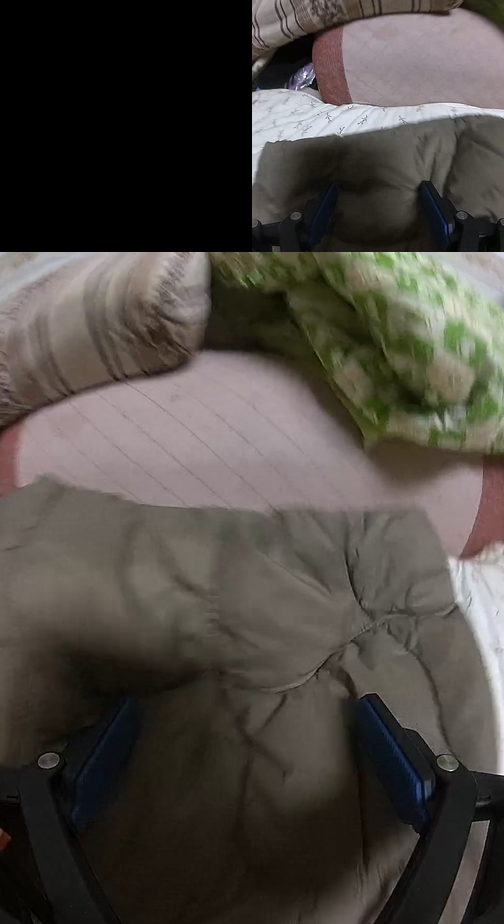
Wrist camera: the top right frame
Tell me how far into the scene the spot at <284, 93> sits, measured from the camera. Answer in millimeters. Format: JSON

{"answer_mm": 358}

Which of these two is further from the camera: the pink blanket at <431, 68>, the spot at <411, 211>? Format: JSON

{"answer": "pink blanket at <431, 68>"}

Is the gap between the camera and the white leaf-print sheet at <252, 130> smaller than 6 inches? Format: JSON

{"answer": false}

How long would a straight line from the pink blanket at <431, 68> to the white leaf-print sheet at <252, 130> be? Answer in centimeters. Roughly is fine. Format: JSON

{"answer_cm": 44}

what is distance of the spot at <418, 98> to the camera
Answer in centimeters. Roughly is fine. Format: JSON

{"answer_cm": 33}

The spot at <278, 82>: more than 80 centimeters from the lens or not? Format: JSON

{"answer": false}

